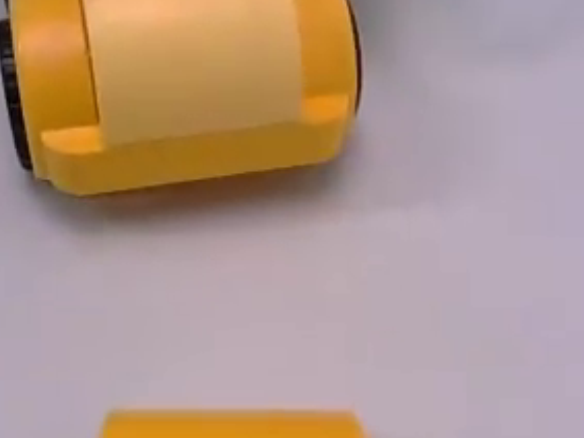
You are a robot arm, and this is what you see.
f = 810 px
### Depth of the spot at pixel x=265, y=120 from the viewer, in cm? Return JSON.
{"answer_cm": 13.2}

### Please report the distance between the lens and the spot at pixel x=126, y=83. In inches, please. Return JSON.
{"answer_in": 4.9}

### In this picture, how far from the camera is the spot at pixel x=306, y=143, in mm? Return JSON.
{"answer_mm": 139}

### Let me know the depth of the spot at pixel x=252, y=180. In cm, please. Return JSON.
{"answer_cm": 15.3}

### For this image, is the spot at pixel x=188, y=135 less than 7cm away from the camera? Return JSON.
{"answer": false}

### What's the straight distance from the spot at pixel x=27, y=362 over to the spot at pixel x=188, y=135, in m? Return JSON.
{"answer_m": 0.044}

